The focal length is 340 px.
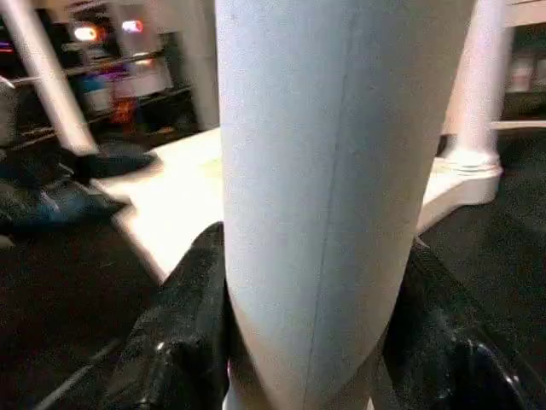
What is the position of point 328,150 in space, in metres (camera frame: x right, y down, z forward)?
(0.008, -0.009, 0.049)

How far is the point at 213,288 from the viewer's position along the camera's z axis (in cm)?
6.7

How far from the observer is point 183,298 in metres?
0.063

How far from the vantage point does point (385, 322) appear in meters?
0.072

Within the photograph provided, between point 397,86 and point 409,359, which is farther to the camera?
point 409,359

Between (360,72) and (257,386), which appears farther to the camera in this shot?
(257,386)

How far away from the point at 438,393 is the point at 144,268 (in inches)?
14.65

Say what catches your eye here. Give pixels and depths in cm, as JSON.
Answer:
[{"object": "leg", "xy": [333, 172], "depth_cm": 5.0}]

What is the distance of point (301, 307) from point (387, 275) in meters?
0.017

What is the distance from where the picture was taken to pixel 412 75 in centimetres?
4.6

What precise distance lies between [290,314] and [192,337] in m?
0.018

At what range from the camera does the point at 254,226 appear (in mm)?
59

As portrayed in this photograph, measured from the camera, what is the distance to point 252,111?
5.1 cm

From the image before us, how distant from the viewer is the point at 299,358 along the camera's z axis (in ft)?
0.219

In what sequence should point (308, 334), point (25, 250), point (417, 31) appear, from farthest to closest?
point (25, 250) → point (308, 334) → point (417, 31)

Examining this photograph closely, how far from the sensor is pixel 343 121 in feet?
0.155

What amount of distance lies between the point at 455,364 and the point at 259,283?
0.120 ft

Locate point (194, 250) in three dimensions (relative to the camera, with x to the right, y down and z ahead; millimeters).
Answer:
(-17, 10, 77)
